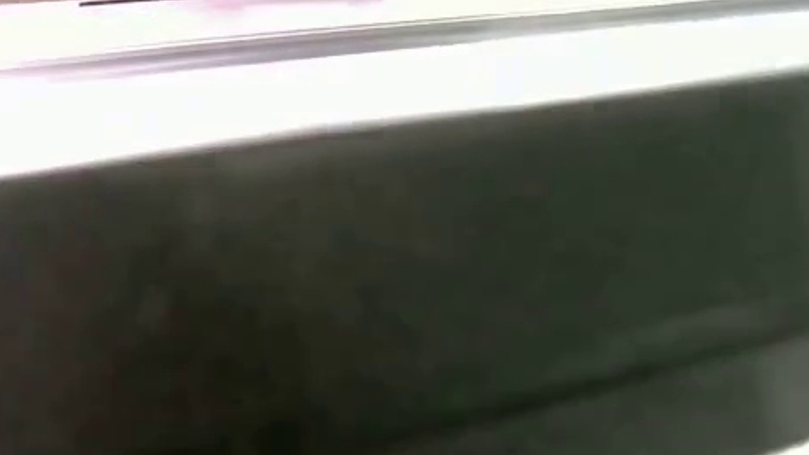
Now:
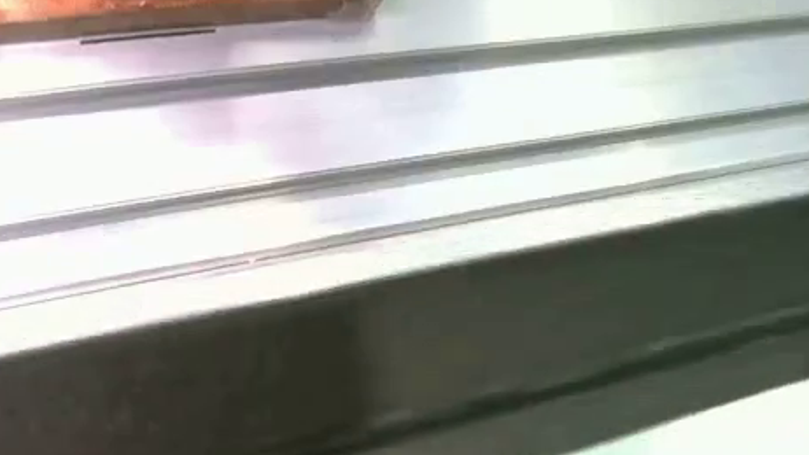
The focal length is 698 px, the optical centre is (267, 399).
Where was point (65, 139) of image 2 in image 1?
[63, 107]
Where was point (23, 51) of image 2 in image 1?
[17, 12]
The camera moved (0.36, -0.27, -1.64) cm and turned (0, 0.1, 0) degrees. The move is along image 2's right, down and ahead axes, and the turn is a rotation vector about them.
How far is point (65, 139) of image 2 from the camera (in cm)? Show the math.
In image 1: (63, 107)
Lens distortion: small
Without the rotation = (63, 107) rotated by (0, -0.1, 0) degrees = (62, 107)
Disparity in y = 107 - 139 = -32 px
Pixels from centre = 107 - 399 = -292 px
Depth = (focal length * move down - pixels from centre * move ahead) / disparity = (698 * (-0.27) - (-292) * (-1.64)) / (-32) = (-188.46 - 478.88) / (-32) = -667.34 / (-32) = 20.9 cm
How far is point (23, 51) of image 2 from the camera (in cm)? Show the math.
In image 1: (17, 12)
Lens distortion: small
Without the rotation = (17, 12) rotated by (0, -0.1, 0) degrees = (16, 12)
Disparity in y = 12 - 51 = -39 px
Pixels from centre = 12 - 399 = -387 px
Depth = (focal length * move down - pixels from centre * move ahead) / disparity = (698 * (-0.27) - (-387) * (-1.64)) / (-39) = (-188.46 - 634.68) / (-39) = -823.14 / (-39) = 21.1 cm
